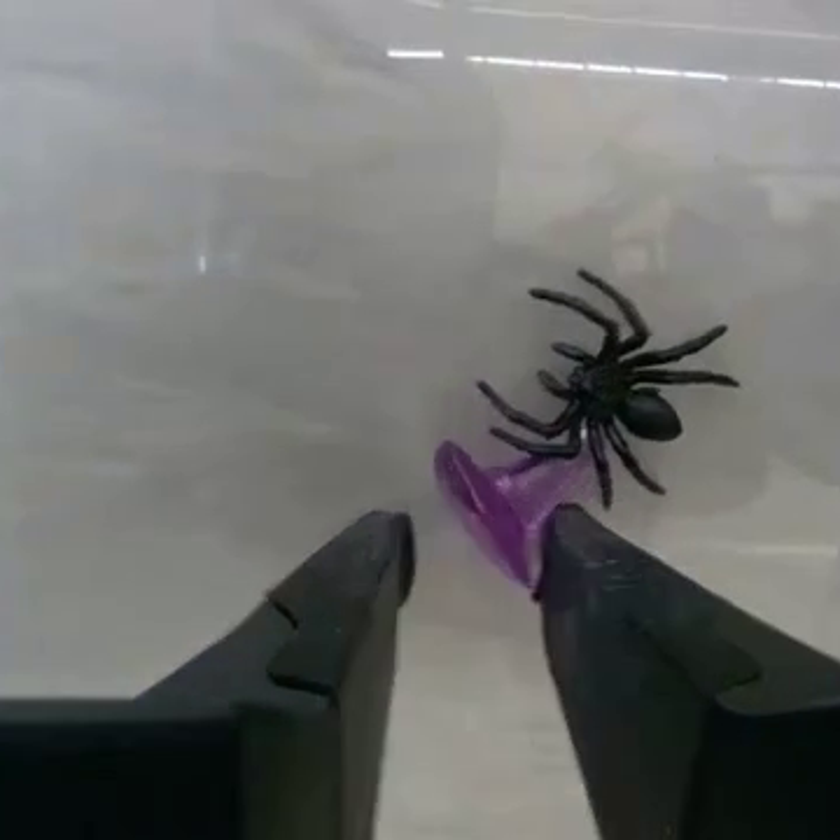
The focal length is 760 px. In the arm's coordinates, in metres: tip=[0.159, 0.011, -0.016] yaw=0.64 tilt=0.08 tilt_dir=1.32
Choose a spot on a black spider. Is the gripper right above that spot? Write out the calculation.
Black spider: at (607, 390)
Where the gripper would land: (486, 545)
Gap right in the image ≈ 0.014 m
Gap up in the image ≈ 0.026 m
Image right, in the arm's axes = (cos(yaw), sin(yaw)) = (cos(0.64), sin(0.64)) = (0.802, 0.597)
Image up, in the arm's axes = (-sin(yaw), cos(yaw)) = (-0.597, 0.802)
Move = gap right · image right + gap up · image up = 0.014 · (0.802, 0.597) + 0.026 · (-0.597, 0.802) = (-0.004, 0.029) m
Target = tip + move = (0.159, 0.011) + (-0.004, 0.029) = (0.155, 0.040) m
Distance to move = √((-0.004)² + 0.029²) = 0.029 m
Lined up (within 0.02 m)? 0.029 ≥ 0.02, so no
